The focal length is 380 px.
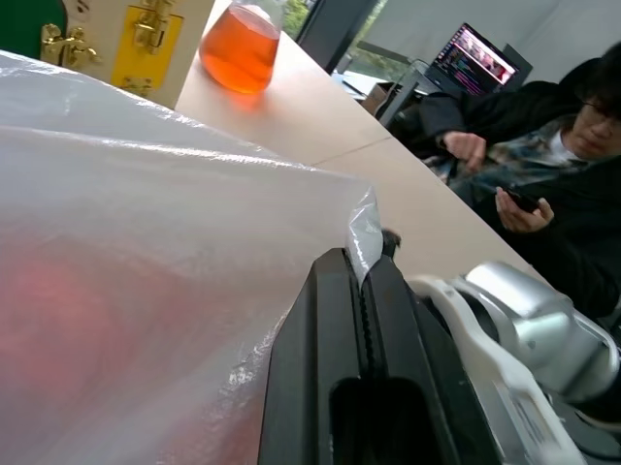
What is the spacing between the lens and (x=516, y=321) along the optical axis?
0.673 feet

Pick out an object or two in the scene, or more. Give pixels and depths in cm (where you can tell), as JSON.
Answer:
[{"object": "seated person", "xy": [553, 127], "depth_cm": 90.8}, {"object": "film", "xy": [147, 243]}]

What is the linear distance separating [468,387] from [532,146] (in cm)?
102.7

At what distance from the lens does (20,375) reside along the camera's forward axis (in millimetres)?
144

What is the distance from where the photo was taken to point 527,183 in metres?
0.90

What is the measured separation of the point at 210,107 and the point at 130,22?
137 mm

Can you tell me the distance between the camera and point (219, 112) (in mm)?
397

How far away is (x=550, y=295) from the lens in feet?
0.72

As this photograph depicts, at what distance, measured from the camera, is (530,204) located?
2.658 feet

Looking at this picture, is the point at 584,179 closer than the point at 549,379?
No

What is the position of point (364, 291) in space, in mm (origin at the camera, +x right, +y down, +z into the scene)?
(11, 11, 76)

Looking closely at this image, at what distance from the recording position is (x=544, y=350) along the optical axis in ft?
0.71

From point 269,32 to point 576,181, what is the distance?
81.1 cm

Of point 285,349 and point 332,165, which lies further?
point 332,165

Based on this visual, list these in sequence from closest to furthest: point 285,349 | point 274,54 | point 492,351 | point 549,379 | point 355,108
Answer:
point 285,349, point 492,351, point 549,379, point 274,54, point 355,108

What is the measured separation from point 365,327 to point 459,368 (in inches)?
0.66

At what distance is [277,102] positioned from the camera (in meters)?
0.48

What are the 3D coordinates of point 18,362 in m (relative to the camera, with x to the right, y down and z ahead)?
(-0.112, 0.049, 0.145)
